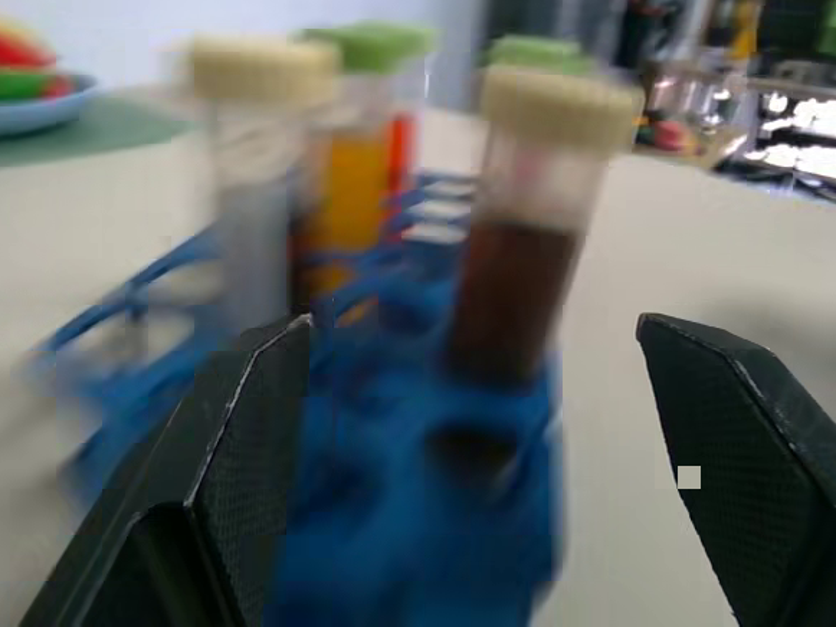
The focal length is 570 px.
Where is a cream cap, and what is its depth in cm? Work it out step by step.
Location: (589, 112)
Opposite edges: (482, 92), (634, 123)
Apparent size = sqrt((634 - 482)^2 + (123 - 92)^2) = 155 px
Actual size ≈ 3.6 cm
Distance from the camera = focal length * actual size / apparent size = 570 * 3.6 / 155 = 13.2 cm
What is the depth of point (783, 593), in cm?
6.3
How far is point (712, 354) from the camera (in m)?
0.079
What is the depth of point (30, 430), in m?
0.177
